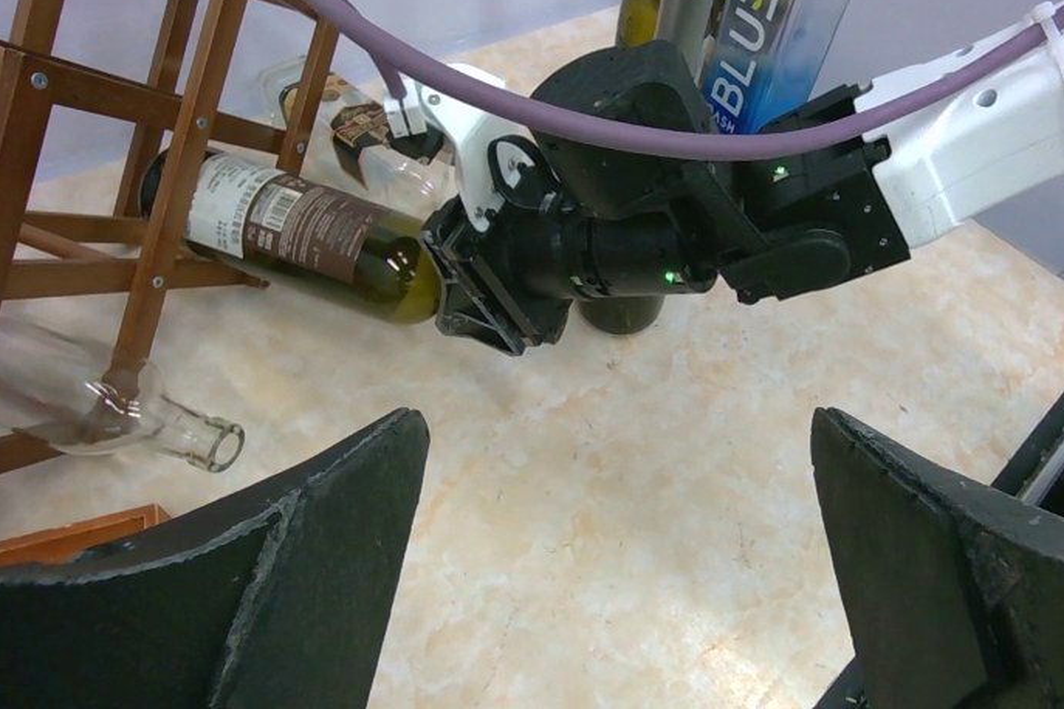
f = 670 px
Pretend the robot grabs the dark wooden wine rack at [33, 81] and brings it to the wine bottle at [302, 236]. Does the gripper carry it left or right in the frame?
right

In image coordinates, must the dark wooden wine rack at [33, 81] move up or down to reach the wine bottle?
down

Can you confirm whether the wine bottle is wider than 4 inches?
no

